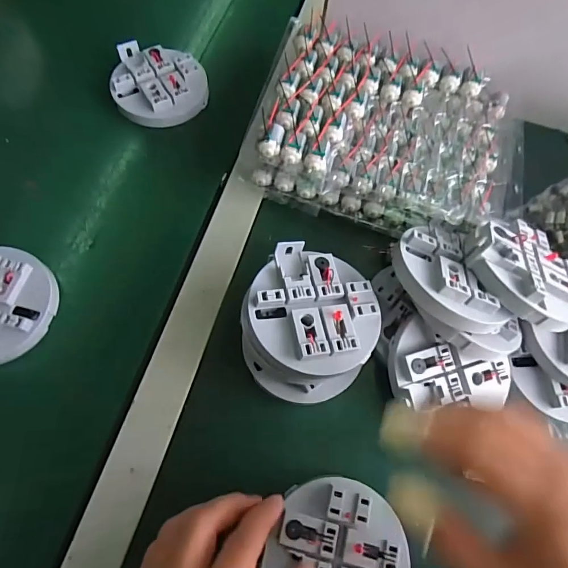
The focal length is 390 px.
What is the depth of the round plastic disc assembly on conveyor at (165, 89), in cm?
43.7
